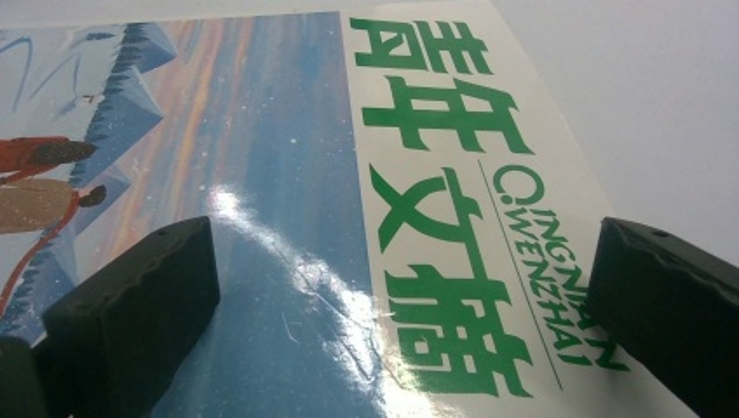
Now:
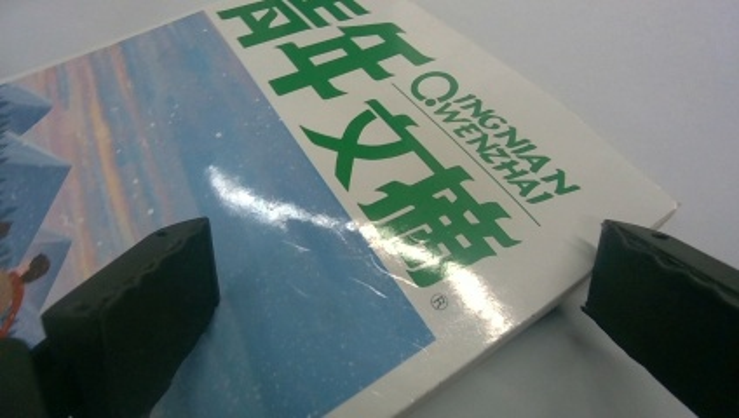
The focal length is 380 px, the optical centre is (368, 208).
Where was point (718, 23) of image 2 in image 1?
[707, 47]
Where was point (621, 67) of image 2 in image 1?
[623, 76]
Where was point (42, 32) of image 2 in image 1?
out of view
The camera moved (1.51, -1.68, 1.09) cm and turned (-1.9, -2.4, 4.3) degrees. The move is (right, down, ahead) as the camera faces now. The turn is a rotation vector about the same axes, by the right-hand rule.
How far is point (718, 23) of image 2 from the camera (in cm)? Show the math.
Match in image 1: (707, 47)
Lens distortion: small
Without the rotation = (707, 47) rotated by (1.9, 2.4, -4.3) degrees = (728, -2)
Disparity in y = -2 − 23 = -25 px
Pixels from centre = -2 − 208 = -210 px
Depth = (focal length × move down − pixels from centre × move ahead) ÷ disparity = (380 × (-1.68) − (-210) × 1.09) ÷ (-25) = (-638.4 − (-228.9)) ÷ (-25) = -409.5 ÷ (-25) = 16.4 cm
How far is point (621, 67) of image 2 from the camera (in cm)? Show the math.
Match in image 1: (623, 76)
Lens distortion: small
Without the rotation = (623, 76) rotated by (1.9, 2.4, -4.3) degrees = (639, 37)
Disparity in y = 37 − 67 = -30 px
Pixels from centre = 37 − 208 = -171 px
Depth = (focal length × move down − pixels from centre × move ahead) ÷ disparity = (380 × (-1.68) − (-171) × 1.09) ÷ (-30) = (-638.4 − (-186.39)) ÷ (-30) = -452.01 ÷ (-30) = 15.1 cm
